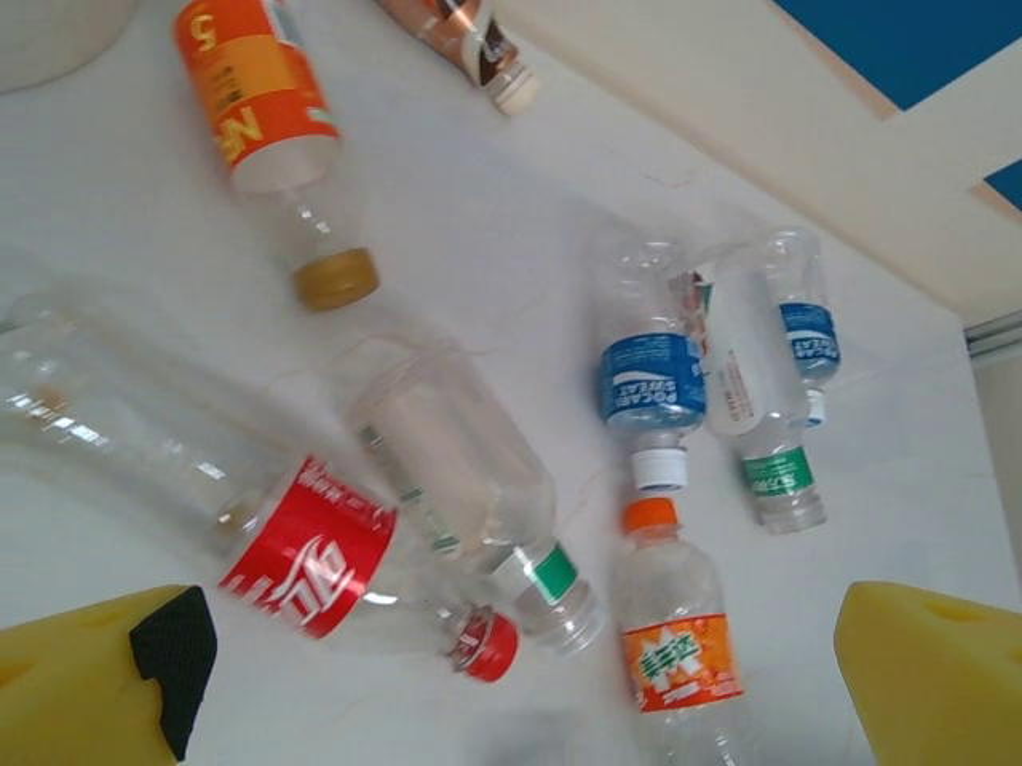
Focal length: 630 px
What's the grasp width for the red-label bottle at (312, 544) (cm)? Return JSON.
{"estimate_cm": 4.6}
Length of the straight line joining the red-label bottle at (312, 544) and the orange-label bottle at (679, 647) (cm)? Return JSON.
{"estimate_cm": 20.1}
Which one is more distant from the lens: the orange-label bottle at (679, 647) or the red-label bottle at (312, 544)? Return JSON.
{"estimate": "orange-label bottle"}
